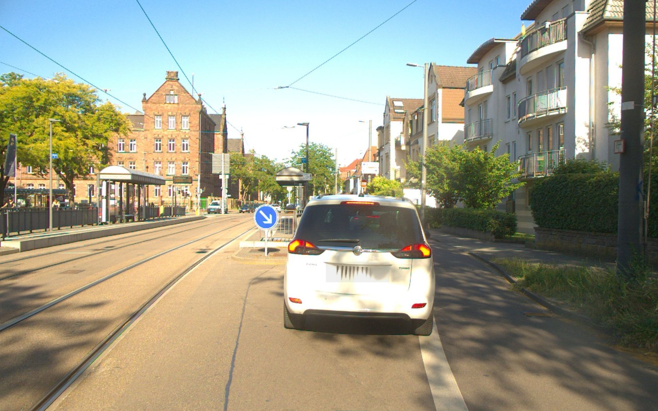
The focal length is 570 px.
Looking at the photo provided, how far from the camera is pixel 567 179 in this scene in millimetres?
17087

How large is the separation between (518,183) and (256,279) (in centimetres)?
2000

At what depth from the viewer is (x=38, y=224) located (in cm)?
2344

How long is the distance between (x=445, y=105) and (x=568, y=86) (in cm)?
2457

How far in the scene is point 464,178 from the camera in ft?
98.6

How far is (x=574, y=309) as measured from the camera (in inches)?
332

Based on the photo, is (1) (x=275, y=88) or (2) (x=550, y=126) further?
(2) (x=550, y=126)

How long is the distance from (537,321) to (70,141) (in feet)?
169

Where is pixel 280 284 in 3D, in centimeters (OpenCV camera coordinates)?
(-92, 142, 1065)

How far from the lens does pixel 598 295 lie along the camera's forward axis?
8136 millimetres

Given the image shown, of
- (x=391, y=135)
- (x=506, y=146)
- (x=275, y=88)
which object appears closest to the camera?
(x=275, y=88)

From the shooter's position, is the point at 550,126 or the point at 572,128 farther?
the point at 550,126

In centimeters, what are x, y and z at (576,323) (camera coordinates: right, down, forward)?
(340, 155, 773)

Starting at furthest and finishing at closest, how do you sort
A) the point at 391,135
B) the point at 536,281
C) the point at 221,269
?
the point at 391,135 > the point at 221,269 > the point at 536,281

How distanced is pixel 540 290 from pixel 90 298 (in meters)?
7.72

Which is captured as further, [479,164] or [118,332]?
[479,164]

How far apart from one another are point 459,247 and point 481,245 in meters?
0.87

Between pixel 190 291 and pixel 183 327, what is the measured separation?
2947 mm

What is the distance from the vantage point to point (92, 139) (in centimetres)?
5616

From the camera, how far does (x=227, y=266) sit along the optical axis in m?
14.1

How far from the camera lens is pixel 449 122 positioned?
1958 inches

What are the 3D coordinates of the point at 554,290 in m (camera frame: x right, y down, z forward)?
(3.97, 1.43, 9.93)

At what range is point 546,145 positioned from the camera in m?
27.9
